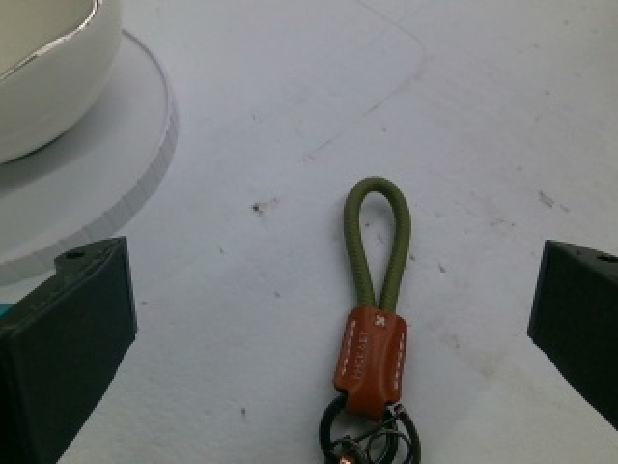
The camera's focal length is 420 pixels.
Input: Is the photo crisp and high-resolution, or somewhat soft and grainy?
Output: The photo is somewhat soft and grainy.
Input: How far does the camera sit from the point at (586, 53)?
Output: Somewhere near 11.1 in.
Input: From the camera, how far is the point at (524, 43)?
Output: Maybe 11.1 in.
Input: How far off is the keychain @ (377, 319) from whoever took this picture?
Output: The camera is 6.4 in from the keychain @ (377, 319).
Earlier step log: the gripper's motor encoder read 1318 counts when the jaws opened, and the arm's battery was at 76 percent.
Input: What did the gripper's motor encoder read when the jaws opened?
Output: 1318 counts
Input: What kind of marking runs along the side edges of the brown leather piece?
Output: Stitching
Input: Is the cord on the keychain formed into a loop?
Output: Yes, it forms a loop.
